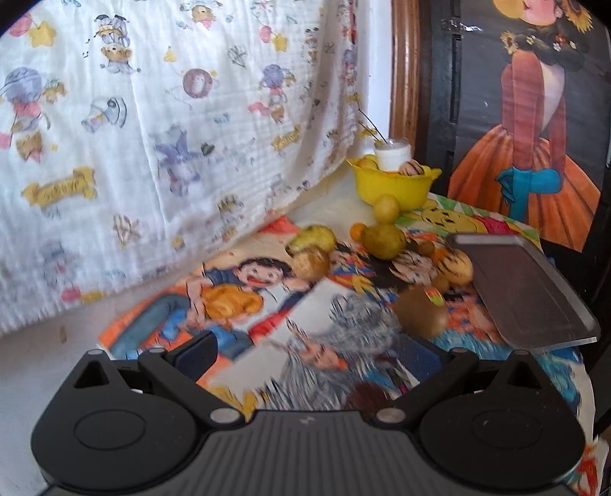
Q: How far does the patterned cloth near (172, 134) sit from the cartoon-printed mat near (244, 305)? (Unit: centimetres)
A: 20.8 centimetres.
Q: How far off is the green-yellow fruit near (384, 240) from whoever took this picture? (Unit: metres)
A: 0.403 metres.
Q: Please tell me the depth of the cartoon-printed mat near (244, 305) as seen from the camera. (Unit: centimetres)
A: 32.5 centimetres.
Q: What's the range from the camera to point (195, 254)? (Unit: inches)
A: 12.4 inches.
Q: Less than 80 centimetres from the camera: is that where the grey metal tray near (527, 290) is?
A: Yes.
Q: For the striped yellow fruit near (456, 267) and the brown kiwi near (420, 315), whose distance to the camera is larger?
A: The striped yellow fruit.
